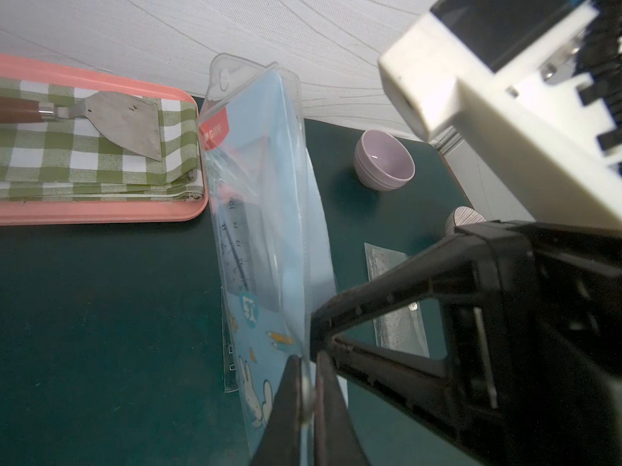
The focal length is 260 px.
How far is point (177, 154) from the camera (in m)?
0.337
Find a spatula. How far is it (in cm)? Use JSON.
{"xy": [123, 115], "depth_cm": 32.3}
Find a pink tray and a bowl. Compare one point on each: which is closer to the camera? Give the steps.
Pink tray: at (92, 212), depth ≈ 27.3 cm
Bowl: at (387, 156), depth ≈ 49.5 cm
Compare the depths: 27.3 < 49.5
Closer: pink tray
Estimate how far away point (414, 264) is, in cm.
9.2
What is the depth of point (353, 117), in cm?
57.1
